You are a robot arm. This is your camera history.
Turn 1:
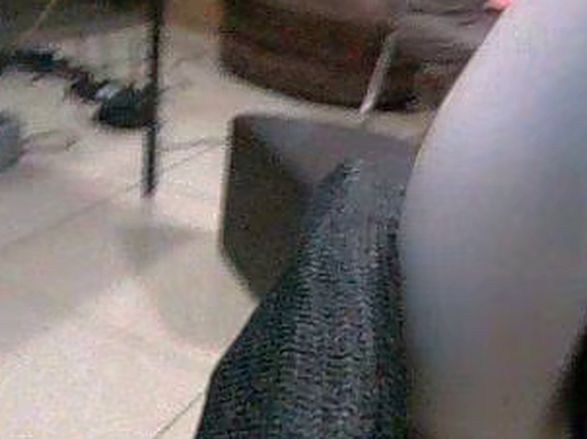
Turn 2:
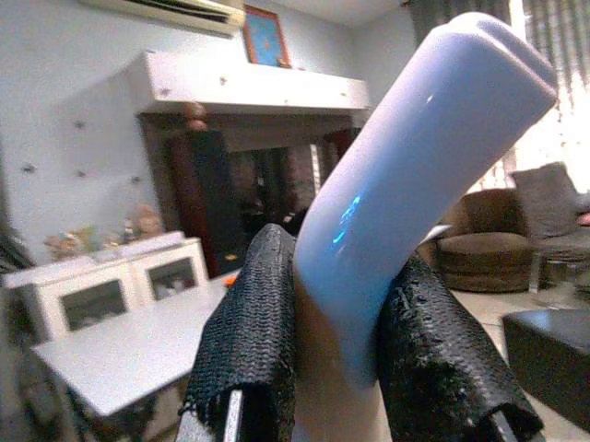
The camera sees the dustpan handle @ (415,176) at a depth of 7 cm.
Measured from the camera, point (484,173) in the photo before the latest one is 7 cm away.
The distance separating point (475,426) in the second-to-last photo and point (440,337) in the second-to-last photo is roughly 1 cm.
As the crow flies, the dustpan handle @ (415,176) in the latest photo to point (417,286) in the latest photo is 2 cm.
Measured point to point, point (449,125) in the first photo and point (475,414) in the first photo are 3 cm apart.
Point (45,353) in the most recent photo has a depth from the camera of 101 cm.
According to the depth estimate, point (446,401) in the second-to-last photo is 8 cm from the camera.
